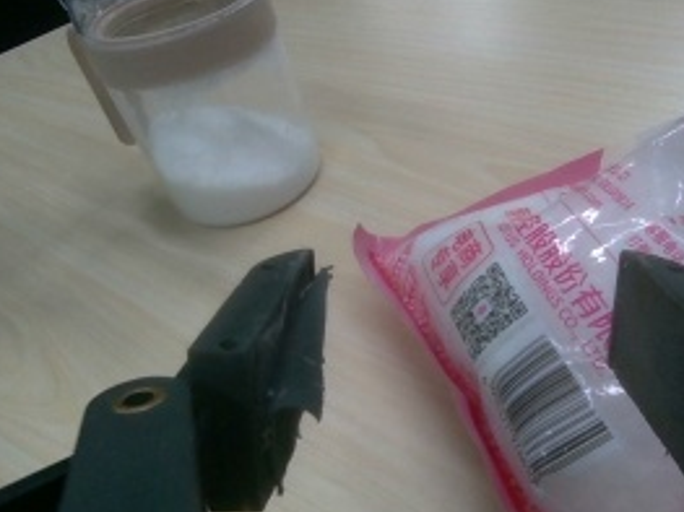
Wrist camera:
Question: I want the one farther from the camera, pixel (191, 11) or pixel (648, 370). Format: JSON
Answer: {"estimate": "pixel (191, 11)"}

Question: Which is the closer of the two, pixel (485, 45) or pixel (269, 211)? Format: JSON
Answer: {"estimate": "pixel (269, 211)"}

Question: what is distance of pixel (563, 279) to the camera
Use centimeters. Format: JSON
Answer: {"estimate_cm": 13.4}

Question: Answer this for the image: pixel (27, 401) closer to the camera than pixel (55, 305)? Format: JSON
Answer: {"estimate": true}

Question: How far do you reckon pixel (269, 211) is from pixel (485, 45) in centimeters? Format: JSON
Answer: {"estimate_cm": 19.5}

